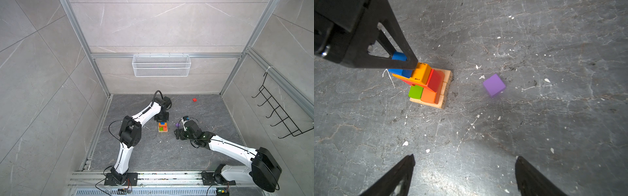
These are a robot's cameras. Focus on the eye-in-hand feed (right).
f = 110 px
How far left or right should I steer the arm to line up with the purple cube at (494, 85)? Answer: Right: 5.4 cm.
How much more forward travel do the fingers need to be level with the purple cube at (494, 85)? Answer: ~11.9 cm.
